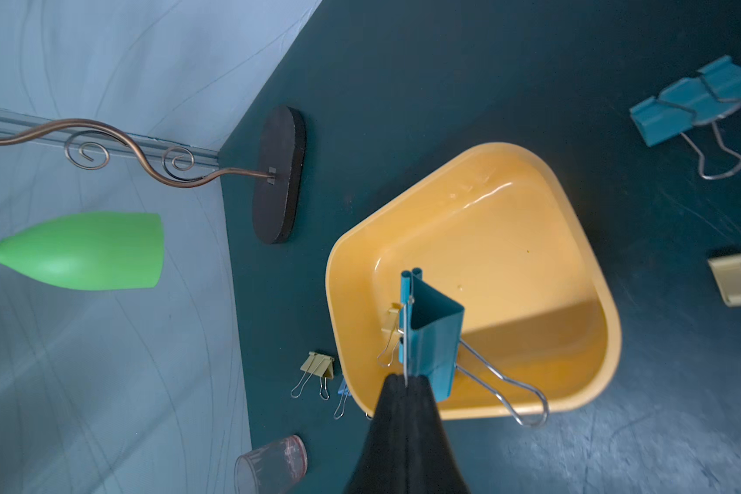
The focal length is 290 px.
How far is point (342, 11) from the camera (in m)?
0.43
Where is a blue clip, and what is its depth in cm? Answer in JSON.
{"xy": [694, 103], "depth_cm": 17.7}
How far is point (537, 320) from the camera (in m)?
0.24
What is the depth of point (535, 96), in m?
0.25
